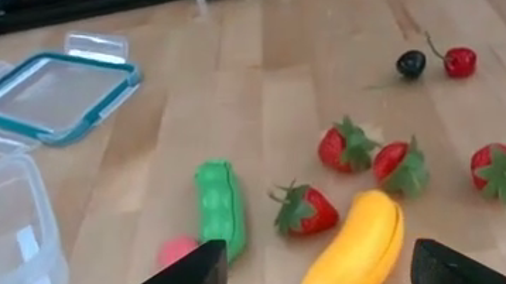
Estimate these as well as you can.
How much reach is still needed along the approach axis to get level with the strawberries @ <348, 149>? Around 20.6 cm.
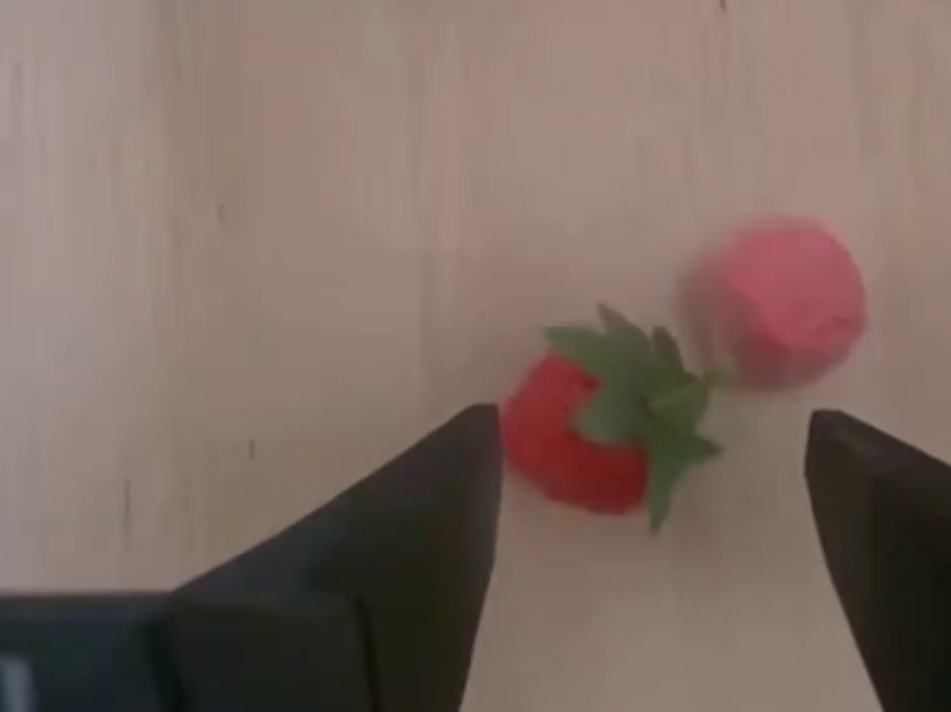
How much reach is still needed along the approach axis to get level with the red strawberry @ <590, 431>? Around 2.1 cm.
